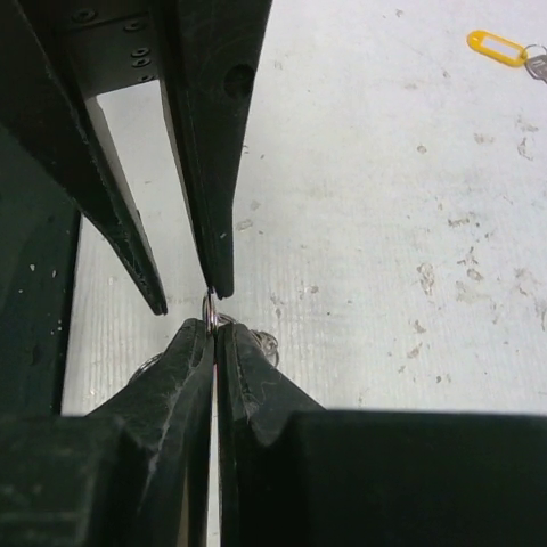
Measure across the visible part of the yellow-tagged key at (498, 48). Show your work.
Actual size: about 4.8 cm
Edge pixels: (469, 35), (524, 59)
Size in pixels = sqrt((524 - 469)^2 + (59 - 35)^2) = 60 px
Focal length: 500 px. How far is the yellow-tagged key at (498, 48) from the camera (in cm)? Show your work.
Distance = focal length * actual size / size in pixels = 500 * 4.8 / 60 = 40.0 cm
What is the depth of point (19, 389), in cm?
28.7
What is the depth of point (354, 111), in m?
0.37
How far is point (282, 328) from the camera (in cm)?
30.5
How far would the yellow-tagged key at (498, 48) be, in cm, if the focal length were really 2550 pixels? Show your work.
Distance = focal length * actual size / size in pixels = 2550 * 4.8 / 60 = 204.0 cm
